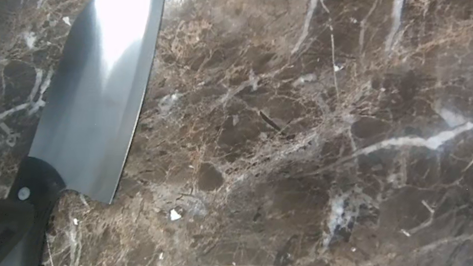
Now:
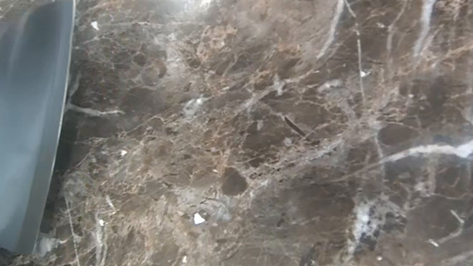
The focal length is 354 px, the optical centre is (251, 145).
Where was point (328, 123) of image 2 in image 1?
[303, 117]
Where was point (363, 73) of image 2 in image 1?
[337, 67]
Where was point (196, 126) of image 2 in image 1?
[171, 122]
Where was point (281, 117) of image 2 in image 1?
[256, 112]
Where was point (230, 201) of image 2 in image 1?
[206, 196]
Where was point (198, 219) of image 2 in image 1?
[174, 215]
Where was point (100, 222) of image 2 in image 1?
[74, 221]
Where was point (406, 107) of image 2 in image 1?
[378, 100]
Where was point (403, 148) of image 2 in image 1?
[376, 141]
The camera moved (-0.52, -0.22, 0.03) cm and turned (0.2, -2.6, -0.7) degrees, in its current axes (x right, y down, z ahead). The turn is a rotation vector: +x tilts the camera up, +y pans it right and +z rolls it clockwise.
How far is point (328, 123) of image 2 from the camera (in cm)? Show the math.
Match in image 1: (303, 117)
Lens distortion: small
With the camera's turn undone = (303, 117) rotated by (-0.2, 2.6, 0.7) degrees = (320, 119)
Shift in x = 320 - 328 = -8 px, too small to triangulate
Estimated depth: about 21.1 cm
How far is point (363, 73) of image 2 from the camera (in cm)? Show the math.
Match in image 1: (337, 67)
Lens distortion: small, but non-square pixels can throw off triangulation
Estimated depth: about 21.3 cm
